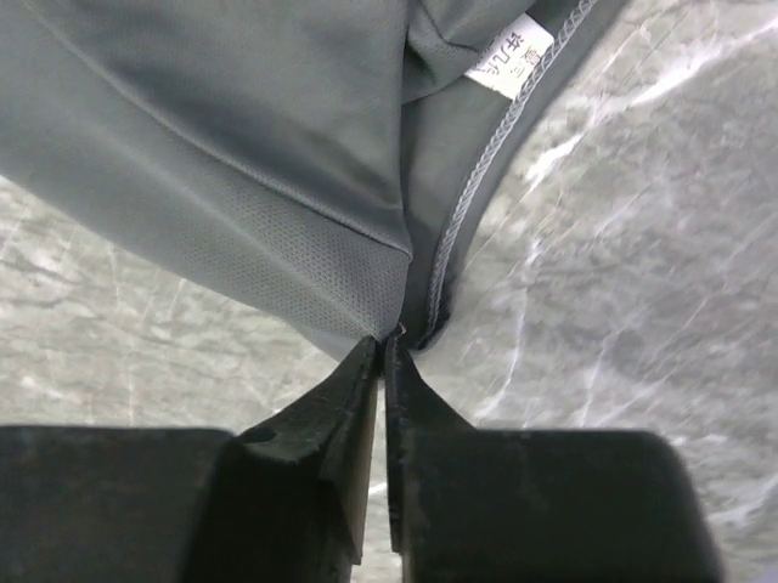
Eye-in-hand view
My fingers vs the white label at (508, 61): how far apart, left to right in cm? Roughly is fine.
right: 4 cm
Along the approach vector, what's the offset from the TCP to the grey fabric at (263, 146) in cm? Roughly is fine.
roughly 5 cm
How far does the TCP still need to travel forward to reach the level of the white label at (508, 61) in cm? Roughly is fine.
roughly 7 cm
Looking at the image, how far left or right of the fingertips is the grey fabric at (263, 146) in cm? Roughly is fine.
left: 4 cm
